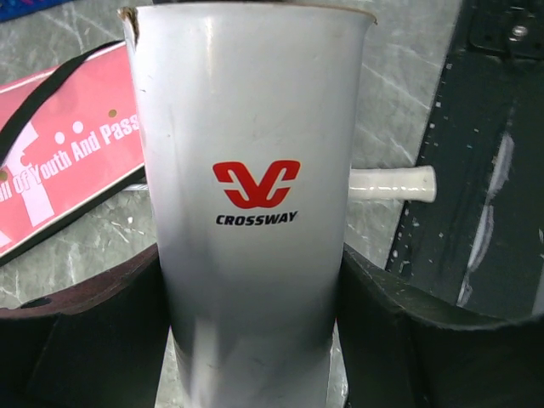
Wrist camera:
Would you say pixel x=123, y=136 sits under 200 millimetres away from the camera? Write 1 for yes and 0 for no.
0
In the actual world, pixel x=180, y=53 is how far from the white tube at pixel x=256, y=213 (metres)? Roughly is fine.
~0.04 metres.
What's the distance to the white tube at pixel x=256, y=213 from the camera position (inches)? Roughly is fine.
~3 inches.
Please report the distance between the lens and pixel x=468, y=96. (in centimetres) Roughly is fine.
~30 centimetres.
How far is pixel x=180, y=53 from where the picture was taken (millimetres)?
~67 millimetres.
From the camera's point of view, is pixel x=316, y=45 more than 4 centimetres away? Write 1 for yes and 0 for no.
1
